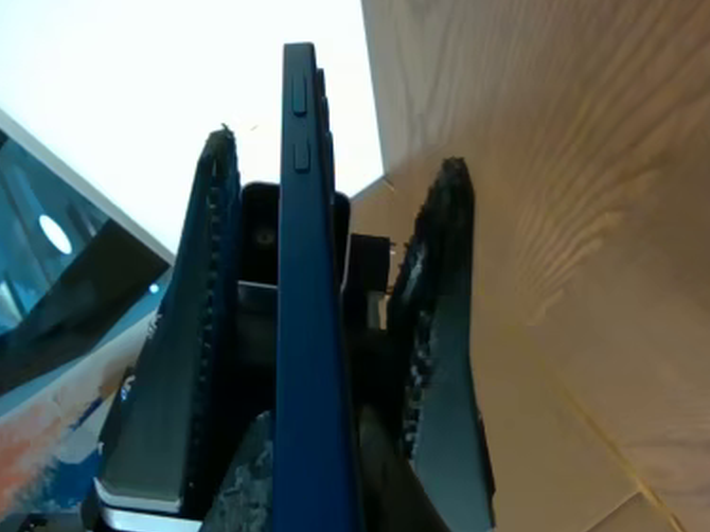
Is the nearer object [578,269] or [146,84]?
[146,84]

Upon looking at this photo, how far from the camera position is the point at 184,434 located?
0.115 m

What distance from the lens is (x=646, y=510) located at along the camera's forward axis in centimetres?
88.8

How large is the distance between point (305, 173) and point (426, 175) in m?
0.758

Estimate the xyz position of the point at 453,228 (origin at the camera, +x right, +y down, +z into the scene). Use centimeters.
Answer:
(1.9, -0.8, 12.2)

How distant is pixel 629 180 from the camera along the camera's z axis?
17.69 inches

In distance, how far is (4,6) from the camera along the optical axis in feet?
1.366

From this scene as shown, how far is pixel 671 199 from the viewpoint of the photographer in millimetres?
422

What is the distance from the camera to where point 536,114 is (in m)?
0.501

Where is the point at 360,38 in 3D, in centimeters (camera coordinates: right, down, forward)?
(0.6, -26.7, 71.4)

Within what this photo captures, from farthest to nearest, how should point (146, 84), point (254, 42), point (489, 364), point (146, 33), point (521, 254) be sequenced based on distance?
point (489, 364)
point (521, 254)
point (254, 42)
point (146, 84)
point (146, 33)

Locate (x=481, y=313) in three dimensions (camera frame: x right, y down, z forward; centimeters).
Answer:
(19.9, 7.4, 100.6)

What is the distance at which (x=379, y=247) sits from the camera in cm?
21.2

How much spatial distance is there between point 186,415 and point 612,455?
92.1 centimetres

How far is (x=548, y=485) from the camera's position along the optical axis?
35.92 inches

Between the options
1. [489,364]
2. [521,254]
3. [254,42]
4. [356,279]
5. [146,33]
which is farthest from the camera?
[489,364]

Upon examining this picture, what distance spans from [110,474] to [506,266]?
0.728 m

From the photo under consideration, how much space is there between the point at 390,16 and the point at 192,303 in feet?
1.915

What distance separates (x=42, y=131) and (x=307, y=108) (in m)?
0.500

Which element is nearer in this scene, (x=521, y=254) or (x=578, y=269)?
(x=578, y=269)

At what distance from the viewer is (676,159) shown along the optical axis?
0.391 meters

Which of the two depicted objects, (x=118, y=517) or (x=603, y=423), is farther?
(x=603, y=423)

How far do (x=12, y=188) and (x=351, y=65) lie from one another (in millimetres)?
1129
